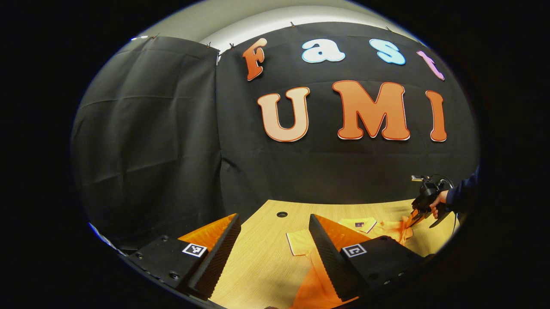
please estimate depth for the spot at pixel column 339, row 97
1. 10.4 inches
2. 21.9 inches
2
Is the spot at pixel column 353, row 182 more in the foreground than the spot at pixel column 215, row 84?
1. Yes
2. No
1
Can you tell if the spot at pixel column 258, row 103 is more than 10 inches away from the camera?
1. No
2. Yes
2
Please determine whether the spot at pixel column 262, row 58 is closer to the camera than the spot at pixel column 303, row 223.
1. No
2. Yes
1
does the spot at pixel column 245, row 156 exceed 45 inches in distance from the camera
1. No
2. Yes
1
